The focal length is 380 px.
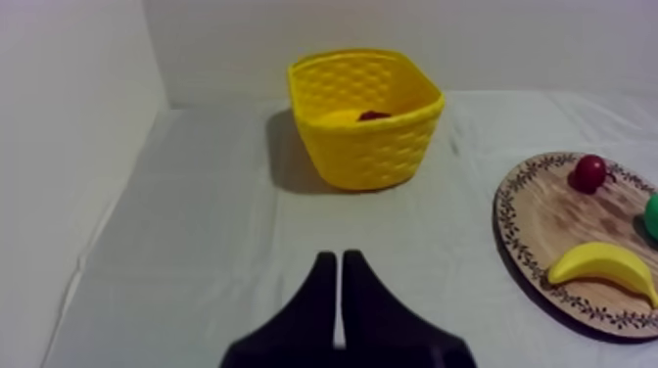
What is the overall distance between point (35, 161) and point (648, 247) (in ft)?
2.599

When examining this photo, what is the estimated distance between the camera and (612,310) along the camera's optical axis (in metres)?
0.309

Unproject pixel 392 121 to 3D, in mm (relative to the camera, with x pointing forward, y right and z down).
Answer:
(421, 71, -74)

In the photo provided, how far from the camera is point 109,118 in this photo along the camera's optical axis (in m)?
0.526

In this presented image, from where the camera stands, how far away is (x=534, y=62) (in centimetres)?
66.7

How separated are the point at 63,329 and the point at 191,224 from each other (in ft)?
0.738

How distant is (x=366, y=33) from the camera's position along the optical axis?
2.151 ft

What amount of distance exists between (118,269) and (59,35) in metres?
0.325

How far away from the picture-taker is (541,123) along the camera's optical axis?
0.605 m

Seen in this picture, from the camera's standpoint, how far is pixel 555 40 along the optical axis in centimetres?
63.4

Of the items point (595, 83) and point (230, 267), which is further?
point (595, 83)

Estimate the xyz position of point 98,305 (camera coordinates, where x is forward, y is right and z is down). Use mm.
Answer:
(379, -278, 143)

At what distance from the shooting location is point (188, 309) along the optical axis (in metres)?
0.376

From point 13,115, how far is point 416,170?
532 millimetres

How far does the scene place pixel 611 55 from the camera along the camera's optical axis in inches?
24.99

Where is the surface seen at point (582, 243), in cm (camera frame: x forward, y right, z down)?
(39.4, 31.8, 7.0)

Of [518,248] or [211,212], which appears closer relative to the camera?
[518,248]

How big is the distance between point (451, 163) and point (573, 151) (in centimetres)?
23.3

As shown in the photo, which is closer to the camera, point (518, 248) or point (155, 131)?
point (518, 248)

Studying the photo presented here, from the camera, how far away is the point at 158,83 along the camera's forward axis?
2.283 ft

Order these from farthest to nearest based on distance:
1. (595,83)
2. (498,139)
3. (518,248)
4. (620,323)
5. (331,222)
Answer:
(595,83) > (498,139) > (331,222) > (518,248) > (620,323)

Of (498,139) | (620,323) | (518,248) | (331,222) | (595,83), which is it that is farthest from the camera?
(595,83)

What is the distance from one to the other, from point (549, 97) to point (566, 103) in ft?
0.128
